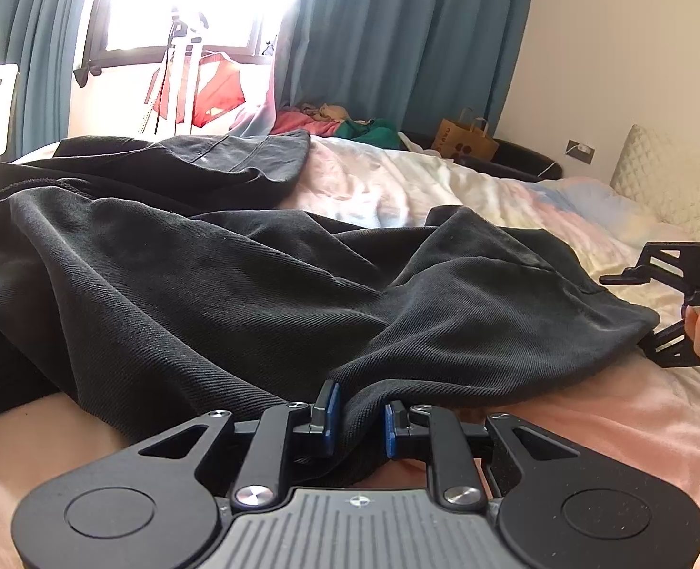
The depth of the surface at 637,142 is one hundred twelve centimetres.
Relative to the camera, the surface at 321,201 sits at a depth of forty-three centimetres.
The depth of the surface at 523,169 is one hundred sixty-nine centimetres.
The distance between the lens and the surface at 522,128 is one hundred eighty-six centimetres.
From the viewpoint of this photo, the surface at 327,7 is one hundred thirty-three centimetres away.
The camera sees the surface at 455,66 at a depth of one hundred seventy-five centimetres.
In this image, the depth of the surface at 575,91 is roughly one hundred forty-five centimetres.
